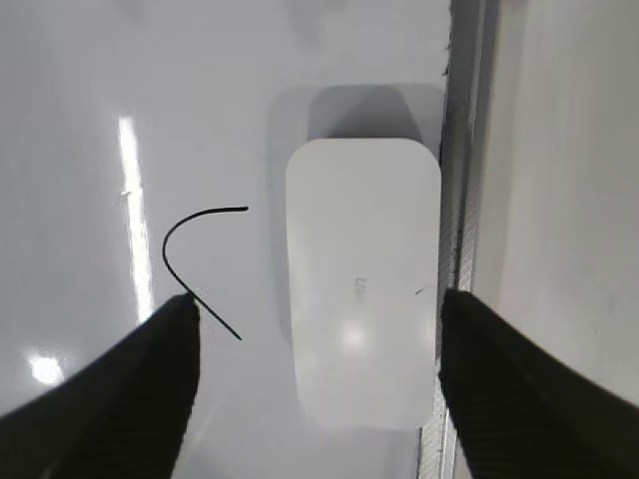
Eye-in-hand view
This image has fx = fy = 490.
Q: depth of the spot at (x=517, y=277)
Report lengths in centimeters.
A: 21.9cm
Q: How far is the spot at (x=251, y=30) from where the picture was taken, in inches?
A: 8.2in
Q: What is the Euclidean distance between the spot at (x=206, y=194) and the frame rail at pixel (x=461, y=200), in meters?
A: 0.118m
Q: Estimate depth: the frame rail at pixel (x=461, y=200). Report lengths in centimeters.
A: 21.0cm
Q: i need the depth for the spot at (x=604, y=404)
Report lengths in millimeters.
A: 72mm
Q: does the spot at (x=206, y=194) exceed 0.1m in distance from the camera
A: yes
